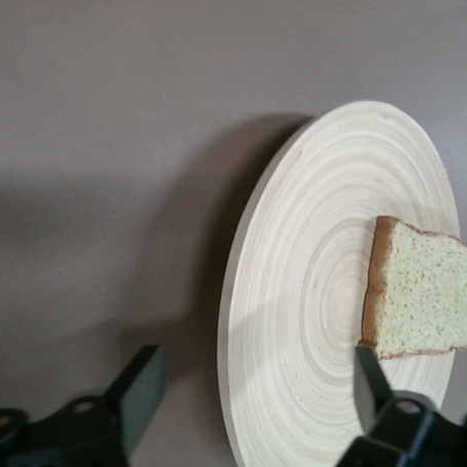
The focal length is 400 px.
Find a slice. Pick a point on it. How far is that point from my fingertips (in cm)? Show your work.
Where the fingertips would meet: at (257, 376), depth ≈ 16.4 cm
Slice: at (423, 306), depth ≈ 34.6 cm
Forward = object depth − fingertip depth = 34.6 − 16.4 = 18.2 cm
Right of the fingertips ≈ 13.4 cm
Down from the fingertips ≈ 0.8 cm
Straight-line distance = √(forward² + right² + down²) = √(18.2² + 13.4² + 0.8²) = 22.6 cm
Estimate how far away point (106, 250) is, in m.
0.19
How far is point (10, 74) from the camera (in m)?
0.16
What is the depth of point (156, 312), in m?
0.21
